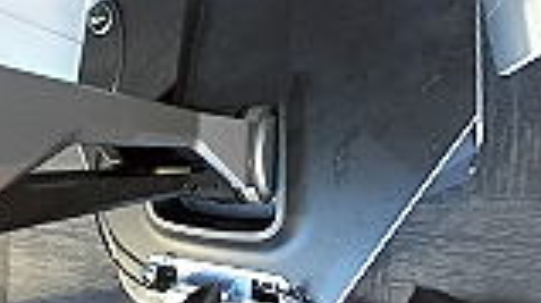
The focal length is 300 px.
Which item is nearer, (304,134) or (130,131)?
(130,131)

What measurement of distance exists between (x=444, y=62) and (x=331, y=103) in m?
0.140

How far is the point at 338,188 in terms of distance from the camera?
0.382 metres

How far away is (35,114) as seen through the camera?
0.132 metres

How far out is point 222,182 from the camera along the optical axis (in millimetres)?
303

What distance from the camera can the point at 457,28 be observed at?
36.4cm

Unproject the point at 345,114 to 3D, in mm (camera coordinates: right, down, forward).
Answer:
(98, -49, 392)

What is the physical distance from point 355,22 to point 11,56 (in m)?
0.653

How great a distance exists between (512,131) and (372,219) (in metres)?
0.413

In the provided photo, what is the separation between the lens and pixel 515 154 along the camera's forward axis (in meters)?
0.569

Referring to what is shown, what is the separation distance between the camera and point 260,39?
0.480 metres

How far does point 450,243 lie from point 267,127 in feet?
1.615

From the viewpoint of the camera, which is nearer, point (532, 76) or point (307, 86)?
point (307, 86)

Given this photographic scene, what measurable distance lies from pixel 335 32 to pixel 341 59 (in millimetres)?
41

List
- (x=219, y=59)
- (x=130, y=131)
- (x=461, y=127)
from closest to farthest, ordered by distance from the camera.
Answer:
(x=130, y=131)
(x=461, y=127)
(x=219, y=59)

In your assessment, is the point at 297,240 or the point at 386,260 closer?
the point at 297,240

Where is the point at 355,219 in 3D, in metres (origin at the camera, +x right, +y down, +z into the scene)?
(0.106, 0.085, 0.371)

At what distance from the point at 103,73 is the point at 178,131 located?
0.398m

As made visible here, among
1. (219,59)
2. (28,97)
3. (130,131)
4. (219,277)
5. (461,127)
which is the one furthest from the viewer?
(219,59)

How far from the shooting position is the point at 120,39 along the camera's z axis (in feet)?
1.730

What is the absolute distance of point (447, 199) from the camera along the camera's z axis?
603mm

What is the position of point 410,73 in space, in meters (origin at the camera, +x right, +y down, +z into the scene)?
(0.174, -0.098, 0.374)

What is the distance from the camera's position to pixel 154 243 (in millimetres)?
454
